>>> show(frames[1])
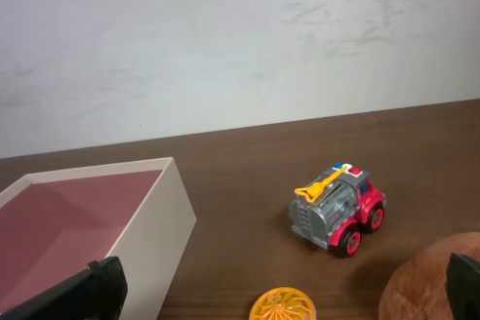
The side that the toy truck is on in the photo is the right.
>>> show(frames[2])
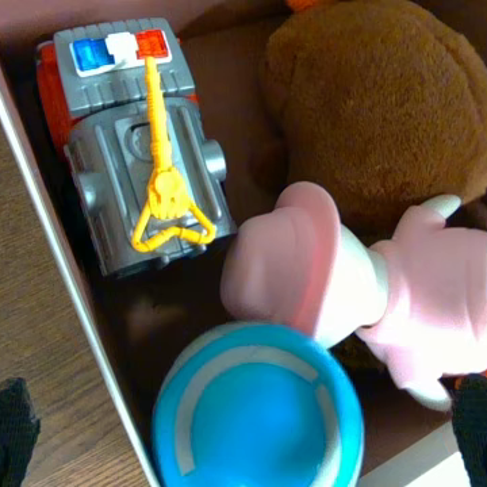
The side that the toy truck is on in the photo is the left.
